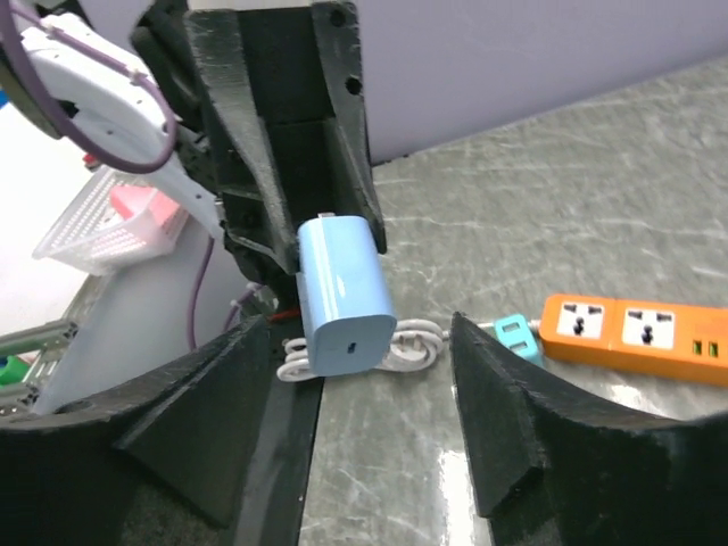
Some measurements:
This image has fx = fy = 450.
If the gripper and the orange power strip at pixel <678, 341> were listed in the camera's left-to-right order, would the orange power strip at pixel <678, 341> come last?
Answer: yes
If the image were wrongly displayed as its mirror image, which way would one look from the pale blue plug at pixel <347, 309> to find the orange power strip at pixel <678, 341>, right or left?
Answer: left
